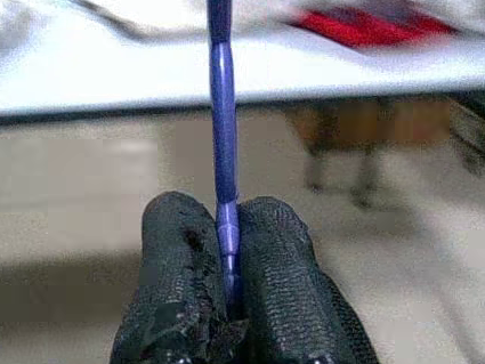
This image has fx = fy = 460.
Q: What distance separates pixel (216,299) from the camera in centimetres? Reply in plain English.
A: Pixel (216,299) lies at roughly 6.5 cm from the camera.
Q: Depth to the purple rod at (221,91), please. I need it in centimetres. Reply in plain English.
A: The z-distance from the camera to the purple rod at (221,91) is 9.8 cm.
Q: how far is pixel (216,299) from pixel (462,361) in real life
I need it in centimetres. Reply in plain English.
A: The distance of pixel (462,361) from pixel (216,299) is about 112.4 cm.
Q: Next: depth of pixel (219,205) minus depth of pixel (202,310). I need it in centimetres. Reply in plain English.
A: In this image, pixel (219,205) is behind pixel (202,310) by roughly 3.2 cm.
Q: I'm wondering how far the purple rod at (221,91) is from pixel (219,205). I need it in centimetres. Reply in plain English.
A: A straight line from pixel (219,205) to the purple rod at (221,91) would be 2.4 cm long.
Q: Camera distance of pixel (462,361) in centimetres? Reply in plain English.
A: Seen from the camera, pixel (462,361) lies at a depth of 102.4 cm.
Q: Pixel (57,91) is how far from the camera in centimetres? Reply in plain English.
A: Along the camera's viewing axis, pixel (57,91) is 36.1 cm out.
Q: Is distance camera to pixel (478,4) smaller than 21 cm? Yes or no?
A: No
